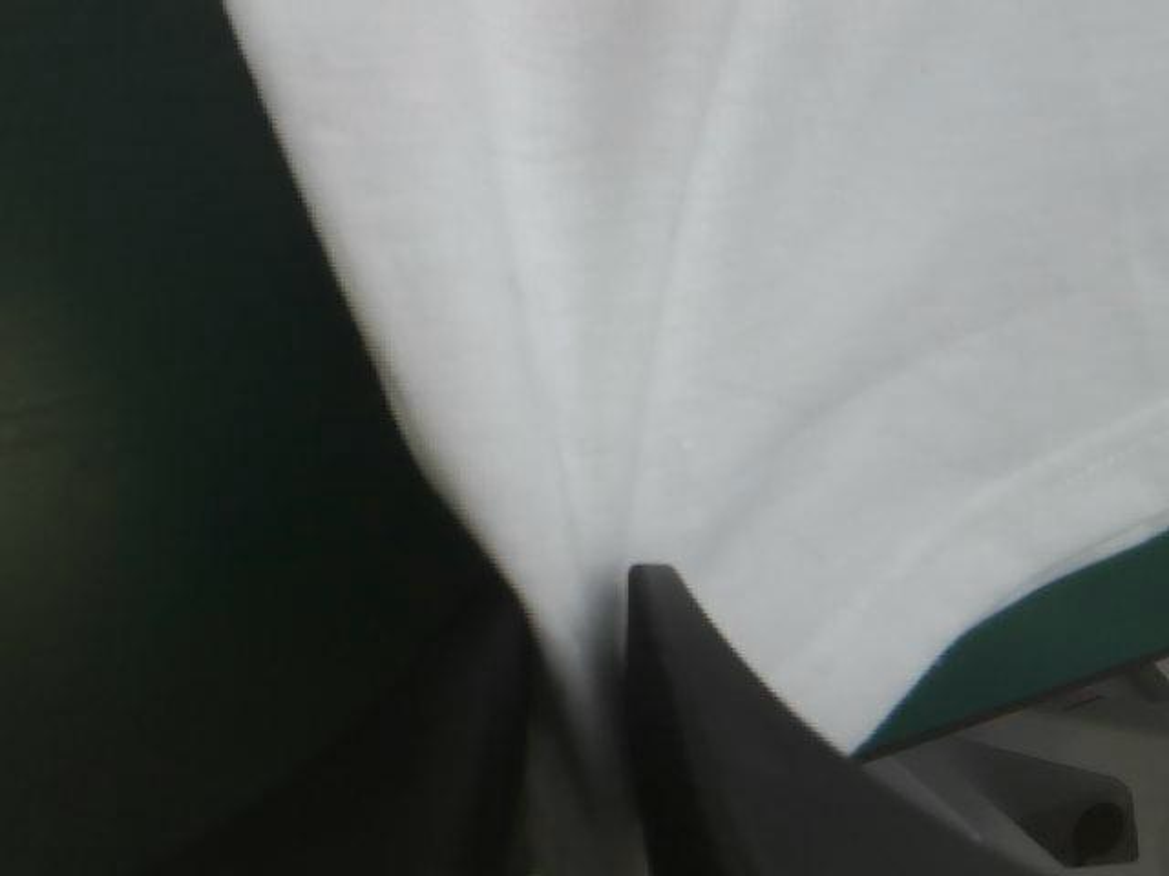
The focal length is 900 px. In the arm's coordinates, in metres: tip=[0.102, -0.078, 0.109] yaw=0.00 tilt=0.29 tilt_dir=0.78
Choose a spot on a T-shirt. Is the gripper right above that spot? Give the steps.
T-shirt: pixel (768, 274)
Spot straight below the gripper: (588, 630)
Gap right in the picture ≈ 0.042 m
Gap up in the picture ≈ 0.045 m
Picture right, in the arm's axes = (cos(yaw), sin(yaw)) = (cos(0.00), sin(0.00)) = (1.000, 0.000)
Picture up, in the arm's axes = (-sin(yaw), cos(yaw)) = (0.000, 1.000)
Move = gap right × picture right + gap up × picture up = 0.042 × (1.000, 0.000) + 0.045 × (0.000, 1.000) = (0.042, 0.045) m
Target = tip + move = (0.102, -0.078) + (0.042, 0.045) = (0.144, -0.033) m
Distance to move = √(0.042² + 0.045²) = 0.062 m
Lined up (within 0.02 m)? 0.062 ≥ 0.02, so no
